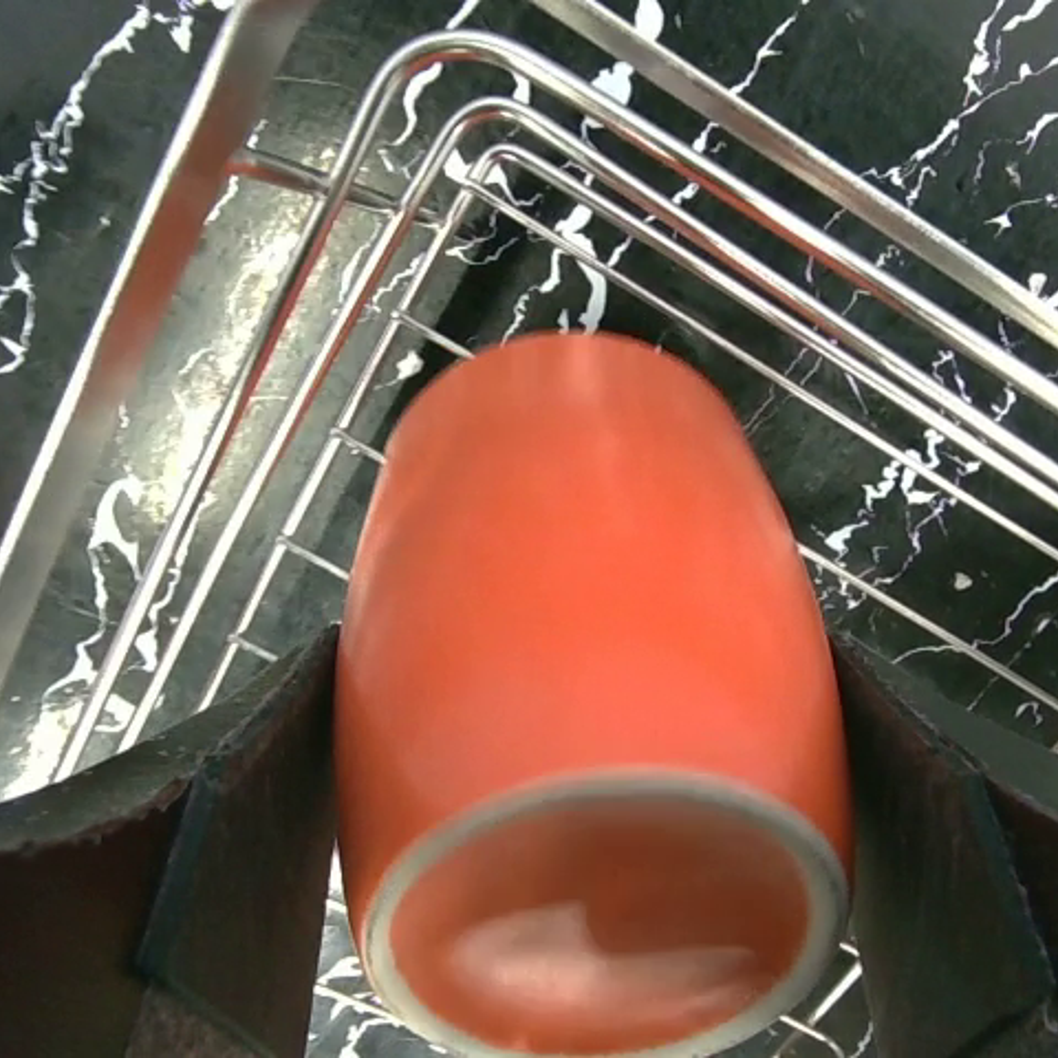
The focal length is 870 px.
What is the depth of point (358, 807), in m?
0.100
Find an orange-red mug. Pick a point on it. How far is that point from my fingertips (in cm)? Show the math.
Where the fingertips would meet: pixel (593, 651), depth ≈ 14.9 cm
Orange-red mug: pixel (585, 730), depth ≈ 9.0 cm
Ahead = object depth - fingertip depth = 9.0 - 14.9 = -5.9 cm
Right of the fingertips ≈ 0.0 cm
Down from the fingertips ≈ 0.1 cm
Total distance = sqrt(ahead^2 + right^2 + down^2) = sqrt((-5.9)^2 + 0.0^2 + 0.1^2) = 5.9 cm
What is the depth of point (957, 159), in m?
0.196
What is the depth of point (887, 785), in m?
0.113
